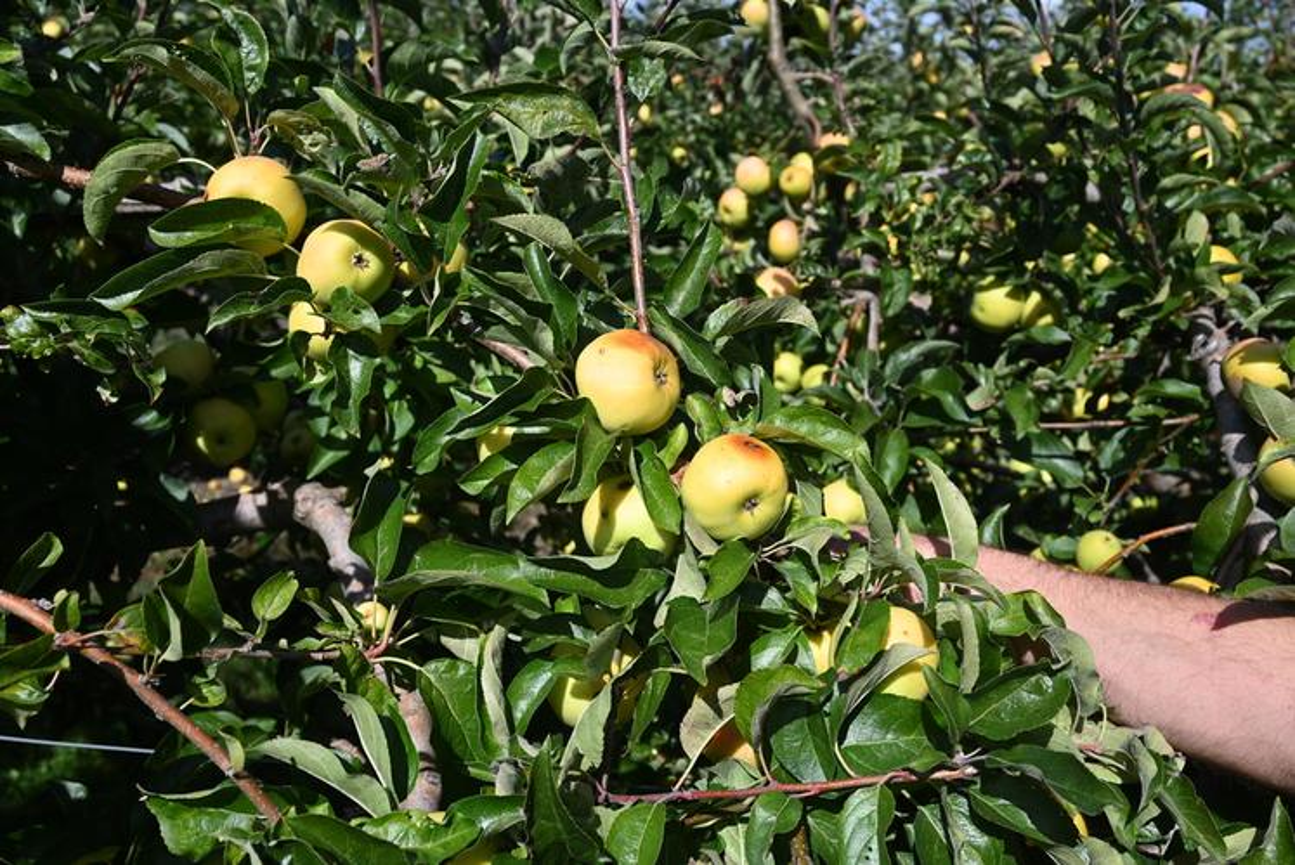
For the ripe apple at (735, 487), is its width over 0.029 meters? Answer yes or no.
Yes
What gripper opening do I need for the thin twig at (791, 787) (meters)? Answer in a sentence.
The width of the thin twig at (791, 787) is 0.007 meters.
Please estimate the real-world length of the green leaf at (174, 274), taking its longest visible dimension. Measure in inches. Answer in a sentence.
Taking its longest dimension, the green leaf at (174, 274) measures about 4.6 inches.
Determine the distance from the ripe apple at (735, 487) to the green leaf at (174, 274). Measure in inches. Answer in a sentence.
Measured point to point, the ripe apple at (735, 487) and the green leaf at (174, 274) are 15.6 inches apart.
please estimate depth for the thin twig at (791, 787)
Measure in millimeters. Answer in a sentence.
The thin twig at (791, 787) is at a depth of 990 millimeters.
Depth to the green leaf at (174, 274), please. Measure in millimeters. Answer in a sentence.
In this image, the depth of the green leaf at (174, 274) is roughly 1034 millimeters.
